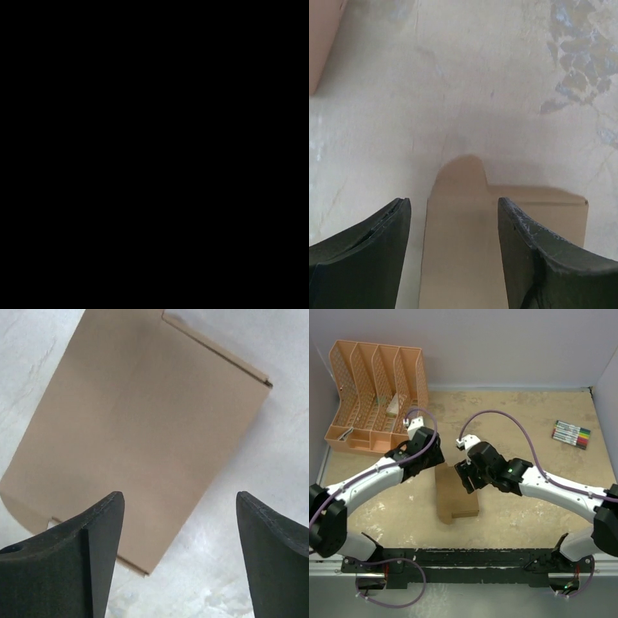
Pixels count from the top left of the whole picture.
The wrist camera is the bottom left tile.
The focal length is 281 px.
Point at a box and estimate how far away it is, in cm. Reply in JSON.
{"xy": [136, 425], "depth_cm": 20.6}
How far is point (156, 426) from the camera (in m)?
0.206
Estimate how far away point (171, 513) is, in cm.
21.9
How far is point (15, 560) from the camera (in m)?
0.056
